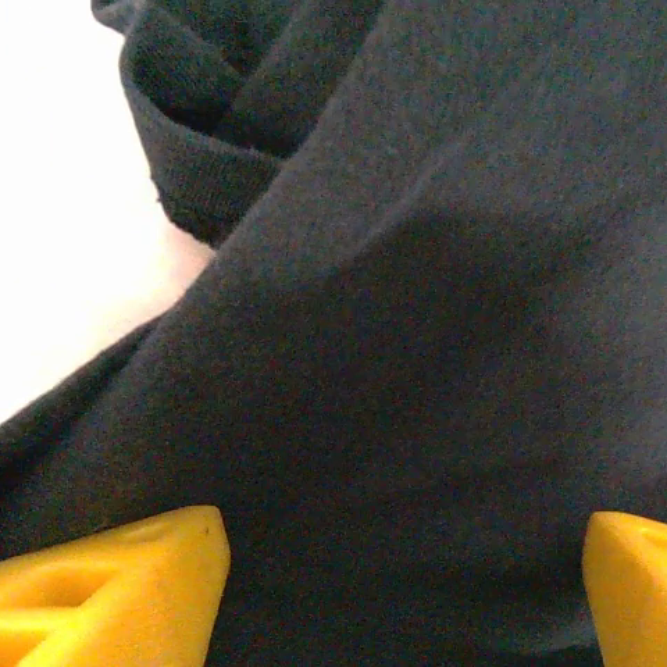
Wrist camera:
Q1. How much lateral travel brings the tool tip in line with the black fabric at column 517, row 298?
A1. Right 2.0 centimeters

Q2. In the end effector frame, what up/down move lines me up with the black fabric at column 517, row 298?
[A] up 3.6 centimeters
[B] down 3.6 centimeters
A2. [A] up 3.6 centimeters

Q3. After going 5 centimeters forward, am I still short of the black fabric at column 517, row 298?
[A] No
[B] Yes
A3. [A] No

